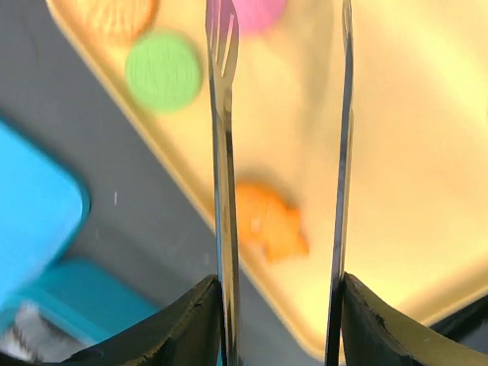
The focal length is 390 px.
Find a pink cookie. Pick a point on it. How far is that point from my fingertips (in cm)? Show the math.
Where the fingertips would meet: pixel (280, 284), depth ~ 14.9 cm
Pink cookie: pixel (258, 12), depth ~ 21.0 cm
Ahead = object depth - fingertip depth = 21.0 - 14.9 = 6.1 cm
Right of the fingertips ~ -1.2 cm
Down from the fingertips ~ -14.1 cm
Distance = sqrt(ahead**2 + right**2 + down**2) = sqrt(6.1**2 + (-1.2)**2 + (-14.1)**2) = 15.4 cm
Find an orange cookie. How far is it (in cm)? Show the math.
Pixel: (269, 224)
Edge pixels: (270, 188), (274, 260)
Size in the image = sqrt((274 - 270)**2 + (260 - 188)**2) = 72 px
Actual size ~ 4.7 cm
Distance = focal length * actual size / size in the image = 390 * 4.7 / 72 = 25.5 cm
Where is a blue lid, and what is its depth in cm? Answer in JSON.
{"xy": [21, 206], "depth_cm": 25.7}
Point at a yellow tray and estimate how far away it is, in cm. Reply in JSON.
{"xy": [455, 214], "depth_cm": 23.8}
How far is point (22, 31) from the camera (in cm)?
22.8
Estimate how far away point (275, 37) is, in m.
0.217
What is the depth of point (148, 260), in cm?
26.4
